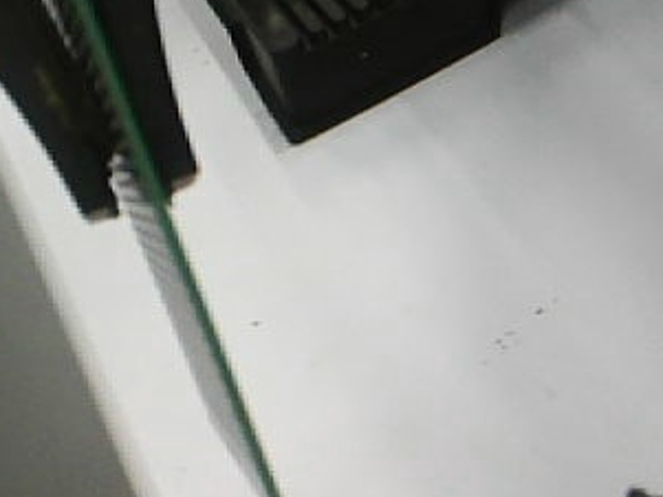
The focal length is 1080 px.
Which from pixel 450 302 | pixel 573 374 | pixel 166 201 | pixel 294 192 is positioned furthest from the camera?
pixel 294 192

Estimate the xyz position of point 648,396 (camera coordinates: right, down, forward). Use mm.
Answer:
(95, 45, 325)

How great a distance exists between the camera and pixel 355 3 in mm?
403

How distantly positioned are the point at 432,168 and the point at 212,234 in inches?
3.31

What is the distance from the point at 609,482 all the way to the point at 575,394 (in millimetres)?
30

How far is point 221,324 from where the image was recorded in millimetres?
373

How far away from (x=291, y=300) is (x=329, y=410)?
0.05m

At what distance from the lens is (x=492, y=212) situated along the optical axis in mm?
378

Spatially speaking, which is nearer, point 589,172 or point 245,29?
point 589,172

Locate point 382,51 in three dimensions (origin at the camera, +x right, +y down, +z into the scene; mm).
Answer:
(19, -74, 410)

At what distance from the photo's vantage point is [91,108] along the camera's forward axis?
0.466 feet

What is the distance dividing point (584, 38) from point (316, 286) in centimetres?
14.3

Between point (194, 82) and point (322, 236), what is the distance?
10.5cm

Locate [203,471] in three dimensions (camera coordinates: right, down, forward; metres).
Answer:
(-0.040, 0.071, 0.341)

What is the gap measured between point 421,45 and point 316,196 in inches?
2.88

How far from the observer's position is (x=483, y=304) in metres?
0.36

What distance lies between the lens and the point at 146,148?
0.14 metres

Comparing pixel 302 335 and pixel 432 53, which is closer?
pixel 302 335

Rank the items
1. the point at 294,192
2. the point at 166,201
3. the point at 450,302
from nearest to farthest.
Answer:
the point at 166,201, the point at 450,302, the point at 294,192

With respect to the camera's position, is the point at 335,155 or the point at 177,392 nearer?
the point at 177,392

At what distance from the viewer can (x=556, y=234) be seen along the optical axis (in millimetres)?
366

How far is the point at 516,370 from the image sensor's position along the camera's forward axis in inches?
13.35

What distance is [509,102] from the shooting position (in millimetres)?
406
